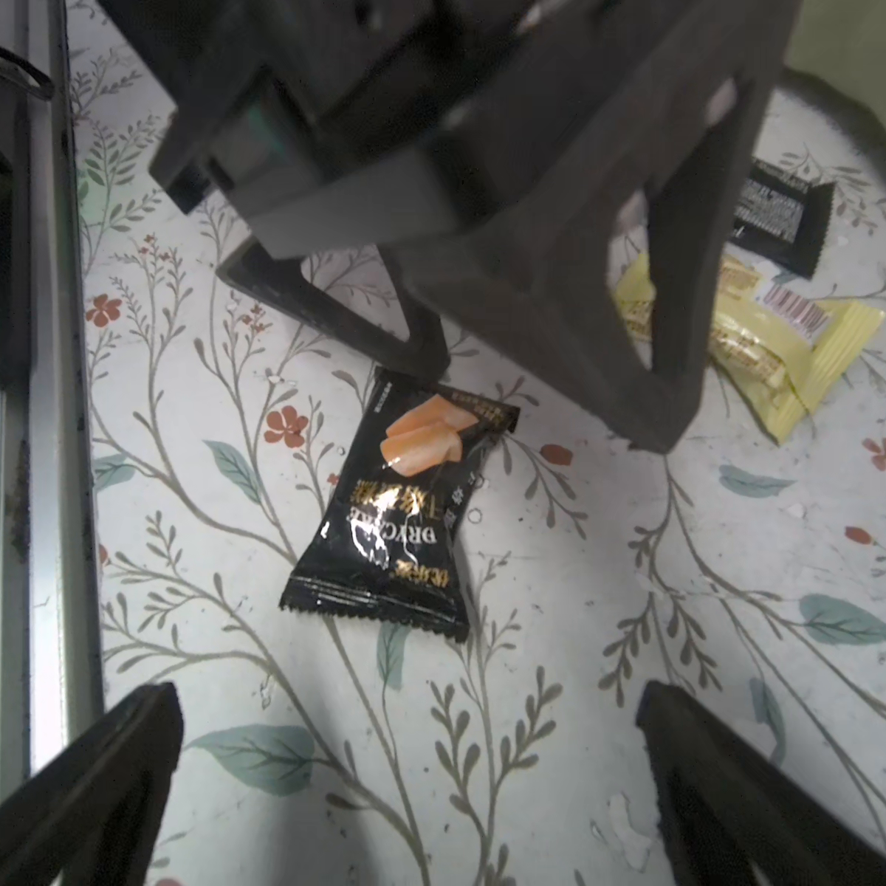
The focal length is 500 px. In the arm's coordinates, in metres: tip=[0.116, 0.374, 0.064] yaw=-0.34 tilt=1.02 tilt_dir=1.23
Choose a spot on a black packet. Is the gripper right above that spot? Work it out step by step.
Black packet: pixel (377, 561)
Going straight down, the gripper lands at: (408, 731)
Offset right in the picture ≈ -0.010 m
Offset up in the picture ≈ 0.040 m
Picture right, in the arm's axes = (cos(yaw), sin(yaw)) = (cos(-0.34), sin(-0.34)) = (0.943, -0.333)
Picture up, in the arm's axes = (-sin(yaw), cos(yaw)) = (0.333, 0.943)
Move = offset right × picture right + offset up × picture up = -0.010 × (0.943, -0.333) + 0.040 × (0.333, 0.943) = (0.004, 0.041) m
Target = tip + move = (0.116, 0.374) + (0.004, 0.041) = (0.120, 0.415) m
Length of the move = √(0.004² + 0.041²) = 0.041 m
Lined up (within 0.02 m)? 0.041 ≥ 0.02, so no
